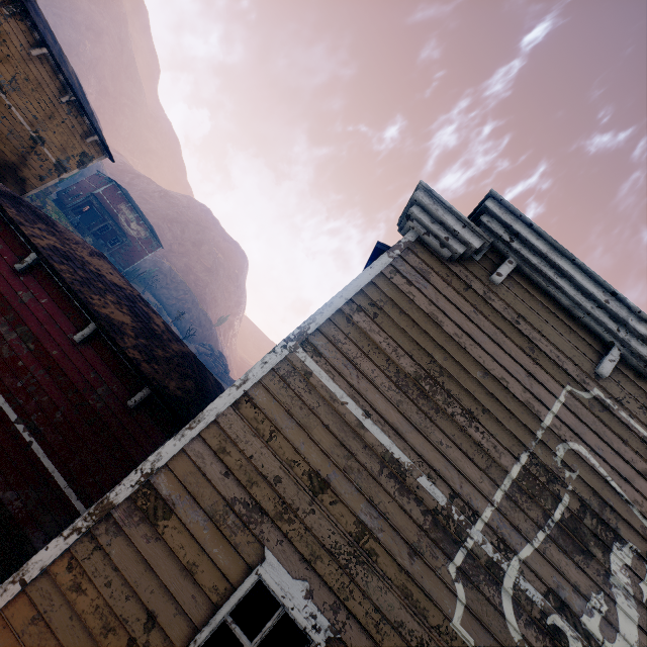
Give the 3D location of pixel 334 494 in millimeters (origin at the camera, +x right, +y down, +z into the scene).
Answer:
(118, 1901, 3590)

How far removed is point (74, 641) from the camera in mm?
2891

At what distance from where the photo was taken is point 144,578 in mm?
3109

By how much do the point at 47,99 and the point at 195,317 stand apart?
5386cm

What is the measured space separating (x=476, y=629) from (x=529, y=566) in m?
0.88

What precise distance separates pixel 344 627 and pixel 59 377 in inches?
254

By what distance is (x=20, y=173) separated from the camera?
43.6ft

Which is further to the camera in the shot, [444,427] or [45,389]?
[45,389]

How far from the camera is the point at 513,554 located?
3.64 m

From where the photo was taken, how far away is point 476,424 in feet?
13.4

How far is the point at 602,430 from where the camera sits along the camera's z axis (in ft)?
14.1

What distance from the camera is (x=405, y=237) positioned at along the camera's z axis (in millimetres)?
4902

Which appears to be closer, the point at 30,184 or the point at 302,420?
the point at 302,420

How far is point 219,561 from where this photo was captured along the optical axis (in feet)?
10.6

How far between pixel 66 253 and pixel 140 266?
61.8 metres

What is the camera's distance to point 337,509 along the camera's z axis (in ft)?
11.6

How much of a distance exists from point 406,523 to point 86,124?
60.2ft

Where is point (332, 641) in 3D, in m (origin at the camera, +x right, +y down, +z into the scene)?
(0.08, 3.09, 3.14)

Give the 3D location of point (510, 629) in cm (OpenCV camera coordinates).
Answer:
(195, 320, 338)

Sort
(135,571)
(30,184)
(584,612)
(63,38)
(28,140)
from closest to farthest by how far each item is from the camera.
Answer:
(135,571), (584,612), (28,140), (30,184), (63,38)

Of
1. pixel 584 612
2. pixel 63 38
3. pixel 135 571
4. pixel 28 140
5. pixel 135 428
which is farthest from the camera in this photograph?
pixel 63 38

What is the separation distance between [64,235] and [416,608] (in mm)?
10474

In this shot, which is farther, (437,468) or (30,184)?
(30,184)
